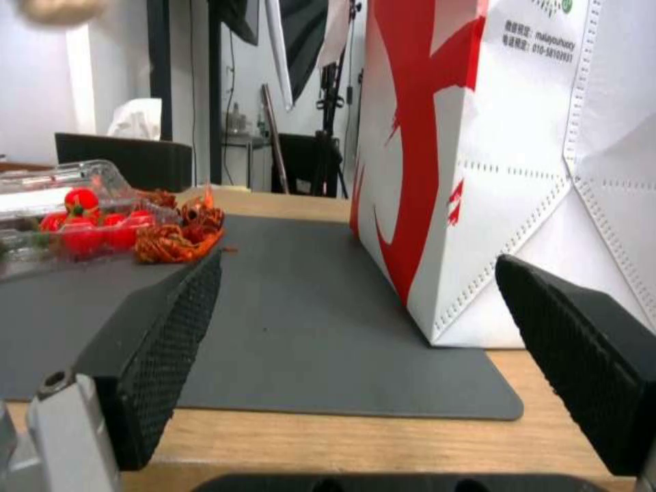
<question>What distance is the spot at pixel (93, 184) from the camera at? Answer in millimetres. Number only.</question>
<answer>442</answer>
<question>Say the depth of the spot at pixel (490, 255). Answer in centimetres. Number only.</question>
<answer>22.2</answer>
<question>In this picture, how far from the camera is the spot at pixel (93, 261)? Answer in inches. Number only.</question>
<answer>12.6</answer>
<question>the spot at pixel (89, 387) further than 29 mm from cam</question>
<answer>Yes.</answer>
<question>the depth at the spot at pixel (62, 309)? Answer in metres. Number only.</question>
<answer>0.243</answer>
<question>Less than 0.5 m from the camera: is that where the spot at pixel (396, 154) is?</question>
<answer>Yes.</answer>
